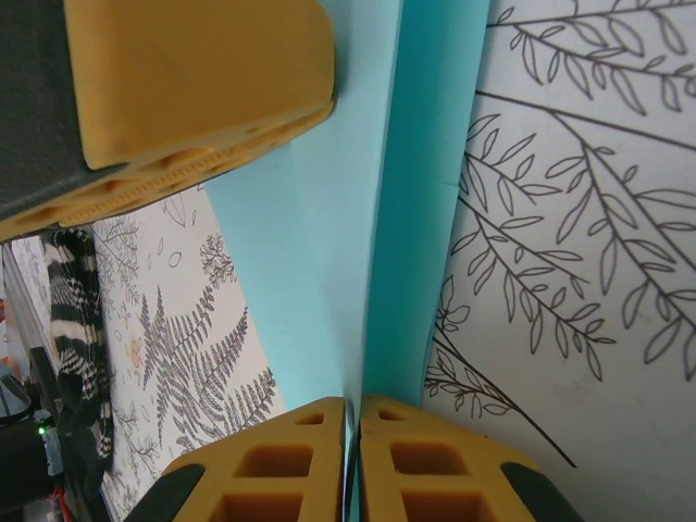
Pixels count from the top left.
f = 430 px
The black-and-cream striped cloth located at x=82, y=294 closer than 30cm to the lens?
Yes
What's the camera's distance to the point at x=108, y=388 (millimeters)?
245mm
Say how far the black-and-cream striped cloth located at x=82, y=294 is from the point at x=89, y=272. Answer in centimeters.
1.3cm
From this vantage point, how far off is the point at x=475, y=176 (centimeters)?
7.3cm
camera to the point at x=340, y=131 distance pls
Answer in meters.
0.082m
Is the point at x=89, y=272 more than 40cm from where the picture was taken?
No
